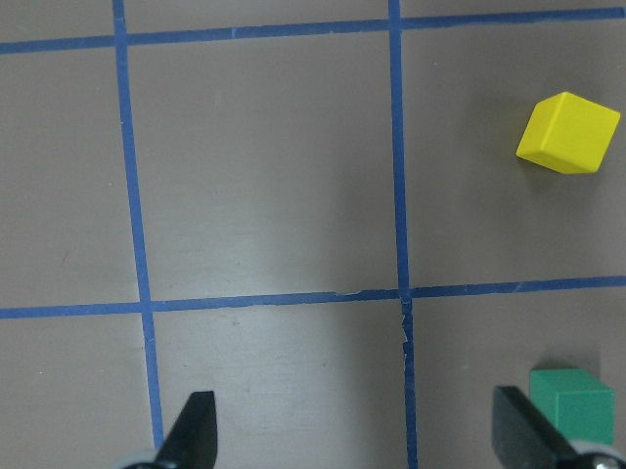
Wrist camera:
Q: distance between point (335, 454) and point (438, 434)?
[A] 19.5cm [B] 9.8cm [C] 2.5cm [D] 4.9cm
B
Depth to point (438, 434), please.
[A] 29.6cm [B] 86.8cm [C] 42.4cm [D] 60.6cm
C
What distance separates point (335, 454) from the camera?
[A] 10.8cm [B] 42.7cm [C] 27.0cm [D] 17.0cm
B
What's the depth of point (104, 327) in this frame?
[A] 41.5cm [B] 26.8cm
A
Could you work out the distance between point (375, 299) and point (40, 312)?
[A] 44.5cm [B] 30.6cm
B
